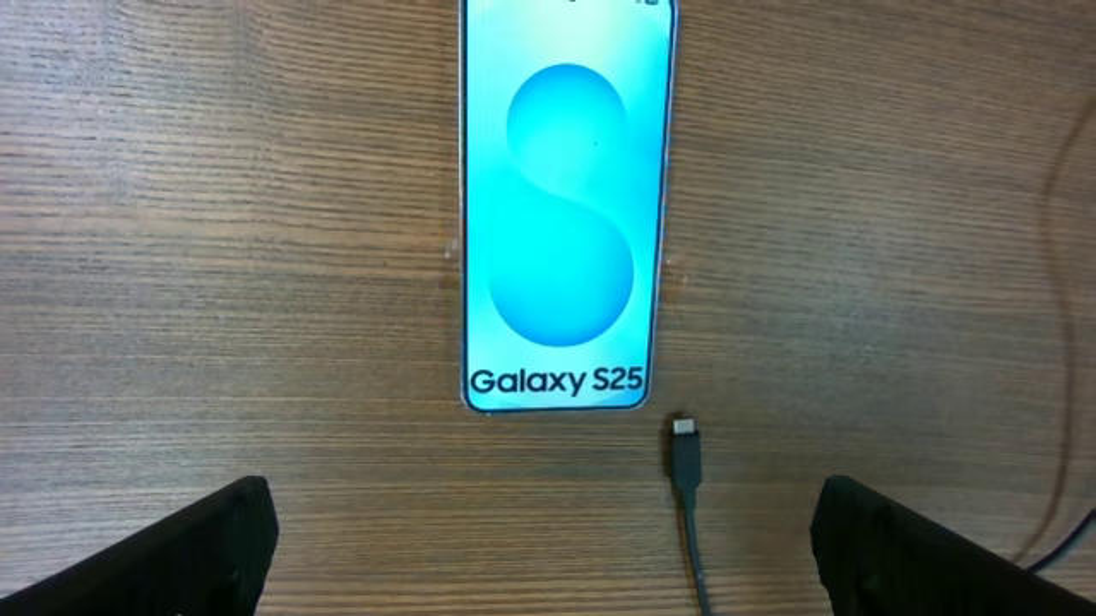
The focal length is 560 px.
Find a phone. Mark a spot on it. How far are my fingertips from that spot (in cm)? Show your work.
Where the fingertips would meet: pixel (543, 506), depth ≈ 9.5 cm
Phone: pixel (565, 59), depth ≈ 17.9 cm
Forward = object depth - fingertip depth = 17.9 - 9.5 = 8.4 cm
Right of the fingertips ≈ 0.6 cm
Down from the fingertips ≈ -11.5 cm
Straight-line distance = √(forward² + right² + down²) = √(8.4² + 0.6² + (-11.5)²) = 14.3 cm
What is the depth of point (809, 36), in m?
0.200
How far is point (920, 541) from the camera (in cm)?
7.1
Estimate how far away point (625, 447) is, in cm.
22.4
